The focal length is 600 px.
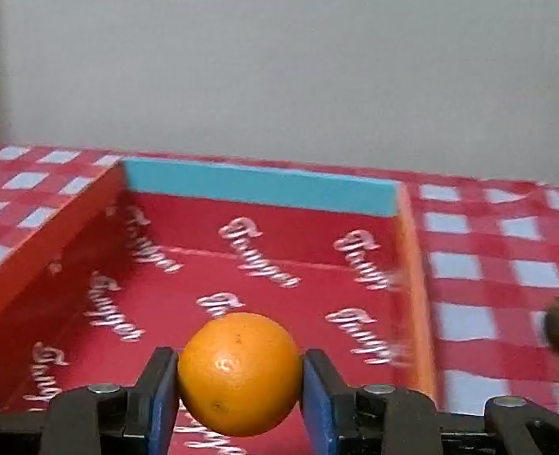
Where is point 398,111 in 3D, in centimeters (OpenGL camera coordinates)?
(11.1, 10.7, -54.5)

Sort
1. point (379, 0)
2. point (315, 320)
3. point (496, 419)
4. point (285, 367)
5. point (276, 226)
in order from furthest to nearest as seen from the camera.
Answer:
point (379, 0) > point (276, 226) > point (315, 320) > point (285, 367) > point (496, 419)

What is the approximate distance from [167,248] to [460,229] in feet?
0.673

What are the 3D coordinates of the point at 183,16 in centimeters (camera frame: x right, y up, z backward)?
(-9.0, 20.0, -53.8)

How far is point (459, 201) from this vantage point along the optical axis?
0.462 meters

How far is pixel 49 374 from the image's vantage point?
9.93 inches

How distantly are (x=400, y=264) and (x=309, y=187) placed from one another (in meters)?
0.077

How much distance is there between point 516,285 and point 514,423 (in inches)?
11.00

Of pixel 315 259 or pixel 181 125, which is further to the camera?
pixel 181 125

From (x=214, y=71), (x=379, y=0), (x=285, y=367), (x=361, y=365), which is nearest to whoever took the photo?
(x=285, y=367)

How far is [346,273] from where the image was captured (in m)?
0.352

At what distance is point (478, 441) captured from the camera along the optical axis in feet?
0.300

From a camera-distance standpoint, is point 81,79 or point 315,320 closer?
point 315,320

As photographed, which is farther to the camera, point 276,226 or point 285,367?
point 276,226

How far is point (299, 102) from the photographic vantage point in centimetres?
55.6

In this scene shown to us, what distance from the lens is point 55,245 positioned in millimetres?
275

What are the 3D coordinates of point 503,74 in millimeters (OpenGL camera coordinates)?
(208, 139, -514)

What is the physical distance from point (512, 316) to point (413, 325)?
0.423 feet

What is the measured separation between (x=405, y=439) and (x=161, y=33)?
52.6 cm

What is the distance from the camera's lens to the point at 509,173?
550 mm

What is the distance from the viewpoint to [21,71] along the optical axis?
58.3cm

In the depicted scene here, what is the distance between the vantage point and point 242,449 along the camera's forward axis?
22.3 centimetres

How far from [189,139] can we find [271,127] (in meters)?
0.084
